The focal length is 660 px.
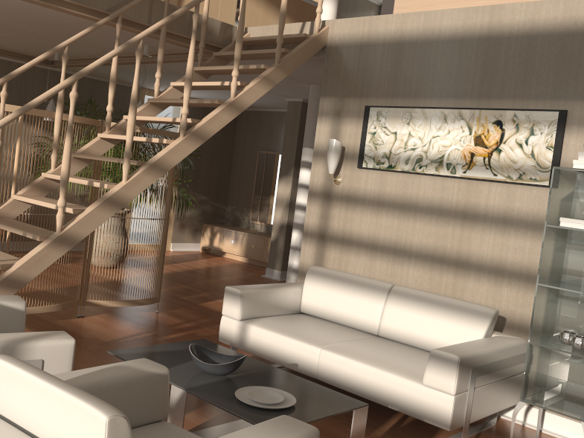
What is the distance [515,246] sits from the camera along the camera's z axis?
4.34m

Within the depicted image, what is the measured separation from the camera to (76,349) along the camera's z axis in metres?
4.56

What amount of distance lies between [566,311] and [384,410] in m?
1.24

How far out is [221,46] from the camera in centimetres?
598

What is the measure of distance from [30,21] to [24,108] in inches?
104

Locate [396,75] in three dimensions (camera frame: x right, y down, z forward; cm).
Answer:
(79, -108, 498)

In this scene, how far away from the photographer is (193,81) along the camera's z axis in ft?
18.5

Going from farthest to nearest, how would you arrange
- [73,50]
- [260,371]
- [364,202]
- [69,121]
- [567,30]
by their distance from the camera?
1. [73,50]
2. [364,202]
3. [567,30]
4. [69,121]
5. [260,371]

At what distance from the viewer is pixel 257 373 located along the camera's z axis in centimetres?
357

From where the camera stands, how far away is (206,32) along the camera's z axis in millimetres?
5835

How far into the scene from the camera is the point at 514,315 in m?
4.33

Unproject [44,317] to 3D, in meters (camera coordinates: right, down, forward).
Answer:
(-2.00, 0.80, 5.29)

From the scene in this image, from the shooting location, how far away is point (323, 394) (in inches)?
133

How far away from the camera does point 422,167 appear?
4792 millimetres

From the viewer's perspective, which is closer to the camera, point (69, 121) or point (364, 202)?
point (69, 121)

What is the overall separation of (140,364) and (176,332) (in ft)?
9.47

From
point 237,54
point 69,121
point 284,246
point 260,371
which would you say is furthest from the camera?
point 284,246

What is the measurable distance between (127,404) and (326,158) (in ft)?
11.0

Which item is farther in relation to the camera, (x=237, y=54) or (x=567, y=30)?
(x=237, y=54)

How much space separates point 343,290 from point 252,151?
631 centimetres

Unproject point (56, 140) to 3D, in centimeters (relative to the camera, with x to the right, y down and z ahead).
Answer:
(-172, -58, 478)

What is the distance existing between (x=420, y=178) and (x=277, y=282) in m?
4.06

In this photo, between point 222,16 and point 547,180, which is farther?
point 222,16
